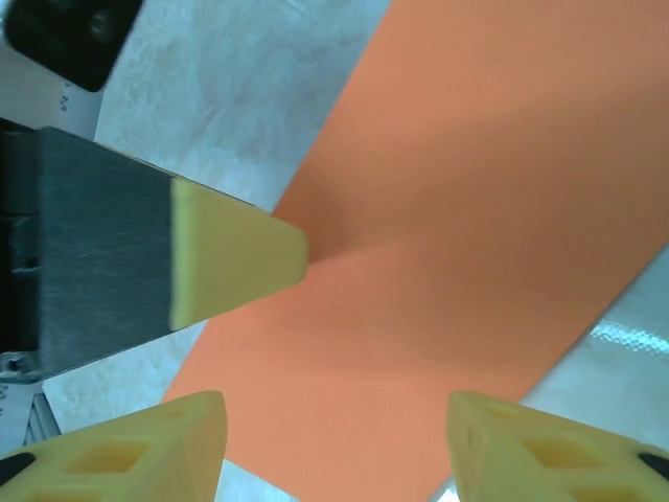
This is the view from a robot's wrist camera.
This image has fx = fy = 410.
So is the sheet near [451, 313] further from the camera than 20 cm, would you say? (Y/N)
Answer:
N
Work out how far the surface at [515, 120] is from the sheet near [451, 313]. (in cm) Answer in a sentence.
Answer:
Between the surface at [515, 120] and the sheet near [451, 313], the distance is 6.2 cm.
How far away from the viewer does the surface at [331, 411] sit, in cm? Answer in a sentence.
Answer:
The z-distance from the camera to the surface at [331, 411] is 14.6 cm.
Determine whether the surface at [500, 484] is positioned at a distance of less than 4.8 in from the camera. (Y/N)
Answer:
Y
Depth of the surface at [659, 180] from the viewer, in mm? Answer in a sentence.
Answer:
In this image, the depth of the surface at [659, 180] is roughly 113 mm.
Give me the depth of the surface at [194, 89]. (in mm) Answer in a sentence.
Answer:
Measured from the camera, the surface at [194, 89] is 340 mm away.
